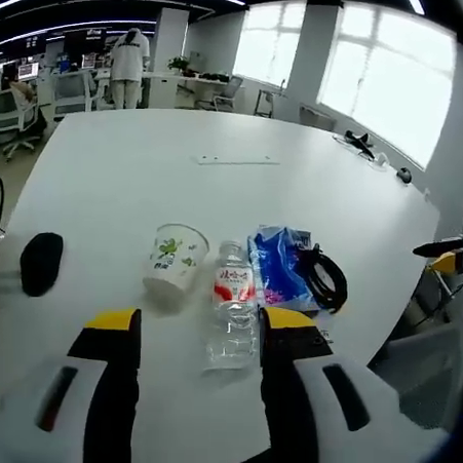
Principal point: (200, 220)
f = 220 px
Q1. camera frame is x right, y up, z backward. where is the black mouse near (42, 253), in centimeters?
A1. (-22.4, -5.4, -24.3)

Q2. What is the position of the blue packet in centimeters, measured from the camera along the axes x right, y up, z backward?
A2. (11.2, -4.9, -31.4)

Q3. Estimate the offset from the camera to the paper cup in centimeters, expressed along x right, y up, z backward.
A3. (-2.3, -3.9, -25.2)

